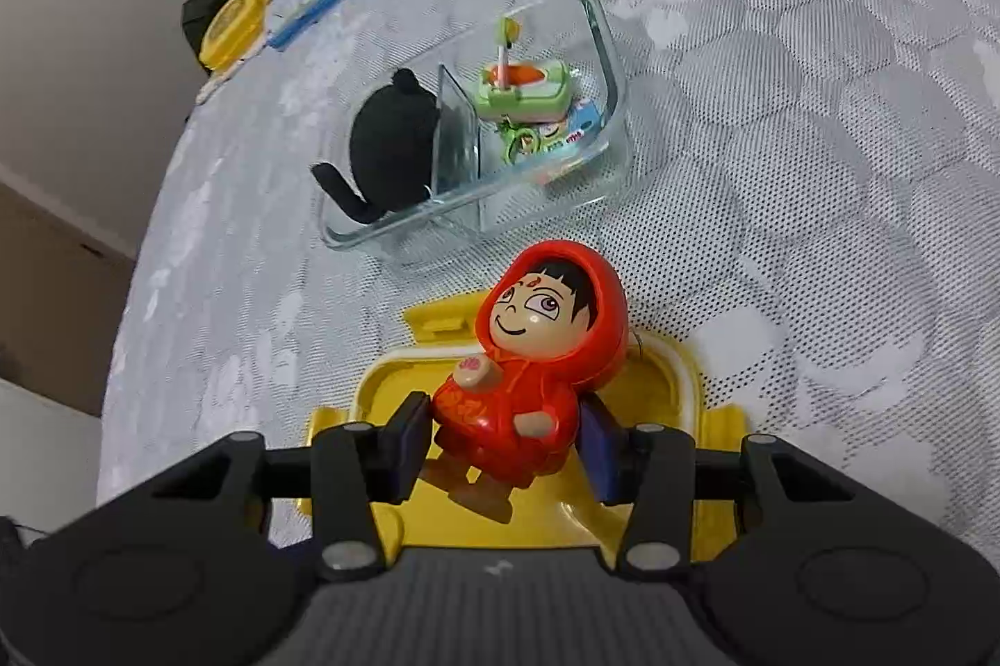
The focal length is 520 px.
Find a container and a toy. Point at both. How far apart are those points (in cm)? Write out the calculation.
Container: pixel (563, 33), depth ≈ 34.1 cm
Toy: pixel (552, 325), depth ≈ 13.5 cm
Gap in the image plane ≈ 19.6 cm
Depth gap = 34.1 − 13.5 = 20.6 cm
Distance = √(gap in the image plane² + depth gap²) = √(19.6² + 20.6²) = 28.4 cm
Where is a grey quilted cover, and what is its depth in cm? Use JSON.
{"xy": [830, 5], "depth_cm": 23.5}
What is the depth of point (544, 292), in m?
0.139
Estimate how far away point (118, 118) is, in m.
1.381
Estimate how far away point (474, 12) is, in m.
0.416
